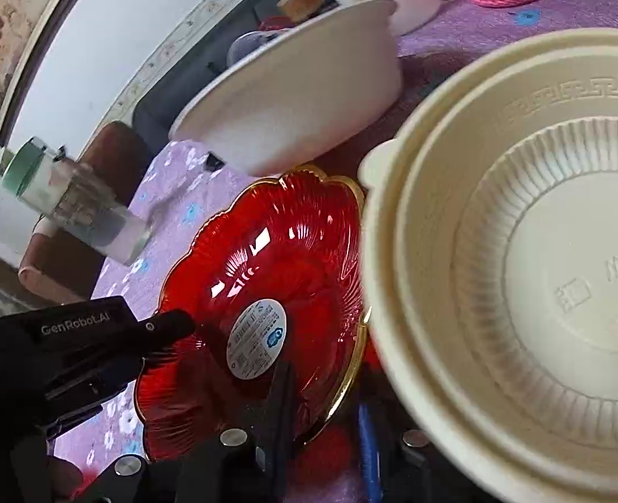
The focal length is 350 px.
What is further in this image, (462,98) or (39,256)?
(39,256)

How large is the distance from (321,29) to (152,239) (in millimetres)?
337

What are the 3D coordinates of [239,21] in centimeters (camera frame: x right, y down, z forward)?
(-27.9, -92.5, 115.0)

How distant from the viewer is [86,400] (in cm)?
16.4

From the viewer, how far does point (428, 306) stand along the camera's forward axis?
87 mm

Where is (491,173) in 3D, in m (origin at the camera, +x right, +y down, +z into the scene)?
(0.066, -0.030, 0.112)

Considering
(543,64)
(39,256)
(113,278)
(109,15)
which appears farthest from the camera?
(109,15)

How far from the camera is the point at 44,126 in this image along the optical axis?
1574mm

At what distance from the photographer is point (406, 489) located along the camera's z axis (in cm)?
5.9

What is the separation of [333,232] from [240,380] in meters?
0.08

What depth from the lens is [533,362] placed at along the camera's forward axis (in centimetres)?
8.8

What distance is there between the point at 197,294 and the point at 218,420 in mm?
82

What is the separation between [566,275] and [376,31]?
13.1 centimetres

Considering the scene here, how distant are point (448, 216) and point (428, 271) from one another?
24 millimetres

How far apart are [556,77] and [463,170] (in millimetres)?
55

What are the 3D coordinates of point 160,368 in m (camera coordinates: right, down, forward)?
(-0.084, 0.064, 0.175)

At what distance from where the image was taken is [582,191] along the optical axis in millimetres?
101

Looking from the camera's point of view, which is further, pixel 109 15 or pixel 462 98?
pixel 109 15

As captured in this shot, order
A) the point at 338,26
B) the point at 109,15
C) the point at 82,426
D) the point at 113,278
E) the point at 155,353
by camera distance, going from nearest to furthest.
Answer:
the point at 338,26 < the point at 155,353 < the point at 82,426 < the point at 113,278 < the point at 109,15

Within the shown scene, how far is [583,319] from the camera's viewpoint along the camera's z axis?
3.28 inches

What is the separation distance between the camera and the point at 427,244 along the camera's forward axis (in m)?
0.10

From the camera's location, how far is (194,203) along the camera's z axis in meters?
0.35

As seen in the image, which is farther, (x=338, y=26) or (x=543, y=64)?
(x=338, y=26)
